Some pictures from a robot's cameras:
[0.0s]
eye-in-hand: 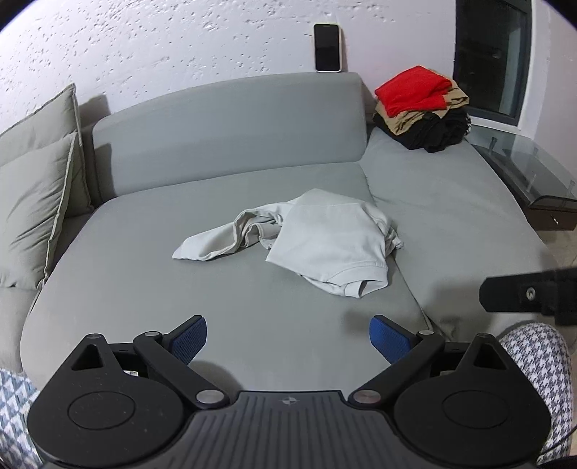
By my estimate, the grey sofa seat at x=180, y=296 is 37.7 cm from the camera.
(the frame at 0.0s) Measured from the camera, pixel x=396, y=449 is 4.0 cm away.
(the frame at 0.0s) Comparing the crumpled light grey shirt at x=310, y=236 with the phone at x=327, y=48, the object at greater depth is the phone.
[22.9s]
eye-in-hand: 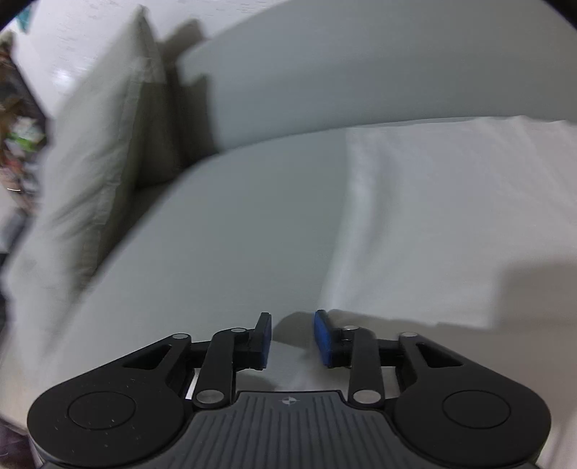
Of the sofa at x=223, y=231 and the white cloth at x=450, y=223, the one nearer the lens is the white cloth.
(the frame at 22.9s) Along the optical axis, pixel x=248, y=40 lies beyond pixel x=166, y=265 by 9.4 cm.
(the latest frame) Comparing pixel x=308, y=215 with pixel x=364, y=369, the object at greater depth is pixel x=308, y=215.
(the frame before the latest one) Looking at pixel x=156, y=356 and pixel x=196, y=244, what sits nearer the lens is pixel x=156, y=356.
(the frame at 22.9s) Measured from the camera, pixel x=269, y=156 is 36.0 cm away.
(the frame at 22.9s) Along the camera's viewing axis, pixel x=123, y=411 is 4.7 cm out.
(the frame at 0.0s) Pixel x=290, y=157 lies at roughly 66.2 cm from the camera.
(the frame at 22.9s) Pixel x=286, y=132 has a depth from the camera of 41.3 cm.
